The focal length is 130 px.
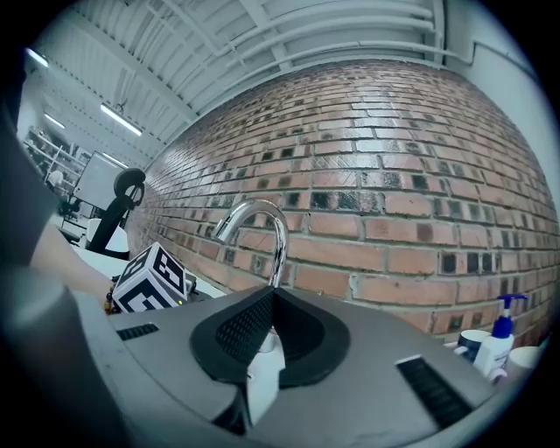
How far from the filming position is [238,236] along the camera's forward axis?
38.4 centimetres

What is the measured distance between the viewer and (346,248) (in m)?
0.257

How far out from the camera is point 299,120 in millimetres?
451

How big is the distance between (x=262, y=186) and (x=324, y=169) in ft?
0.636

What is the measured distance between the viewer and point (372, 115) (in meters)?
0.322

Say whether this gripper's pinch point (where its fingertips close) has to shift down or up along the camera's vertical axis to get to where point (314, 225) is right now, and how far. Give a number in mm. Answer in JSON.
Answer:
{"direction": "up", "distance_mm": 47}

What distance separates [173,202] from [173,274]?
783 millimetres

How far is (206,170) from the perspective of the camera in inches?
24.19

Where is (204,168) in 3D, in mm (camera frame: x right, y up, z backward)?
(-402, 298, -637)

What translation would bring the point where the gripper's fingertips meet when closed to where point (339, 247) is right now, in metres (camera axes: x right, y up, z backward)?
(0.139, 0.001, -0.157)

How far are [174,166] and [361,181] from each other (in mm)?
1384

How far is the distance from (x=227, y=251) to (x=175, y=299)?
286 mm

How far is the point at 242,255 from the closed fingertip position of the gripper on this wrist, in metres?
0.270

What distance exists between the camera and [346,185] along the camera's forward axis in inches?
11.67

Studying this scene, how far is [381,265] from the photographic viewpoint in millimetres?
216

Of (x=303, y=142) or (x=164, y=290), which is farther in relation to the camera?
(x=303, y=142)

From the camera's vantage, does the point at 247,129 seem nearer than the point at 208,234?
No

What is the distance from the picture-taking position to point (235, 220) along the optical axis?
144mm

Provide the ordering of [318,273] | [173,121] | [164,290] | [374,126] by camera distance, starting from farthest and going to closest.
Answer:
[173,121]
[374,126]
[318,273]
[164,290]

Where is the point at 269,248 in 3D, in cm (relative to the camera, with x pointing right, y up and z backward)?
(-2.3, -6.5, -33.1)

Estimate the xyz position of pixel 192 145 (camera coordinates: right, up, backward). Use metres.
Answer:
(-0.720, 0.655, -0.912)

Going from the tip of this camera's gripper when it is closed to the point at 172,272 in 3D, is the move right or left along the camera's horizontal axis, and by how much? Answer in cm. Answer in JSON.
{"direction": "left", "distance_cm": 12.2}

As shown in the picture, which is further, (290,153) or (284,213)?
(290,153)

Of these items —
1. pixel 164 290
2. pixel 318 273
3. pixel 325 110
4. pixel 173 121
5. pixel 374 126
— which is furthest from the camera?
pixel 173 121

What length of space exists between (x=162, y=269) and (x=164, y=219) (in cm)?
83.2

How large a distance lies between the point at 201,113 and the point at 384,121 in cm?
241.8

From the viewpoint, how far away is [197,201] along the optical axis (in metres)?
0.551
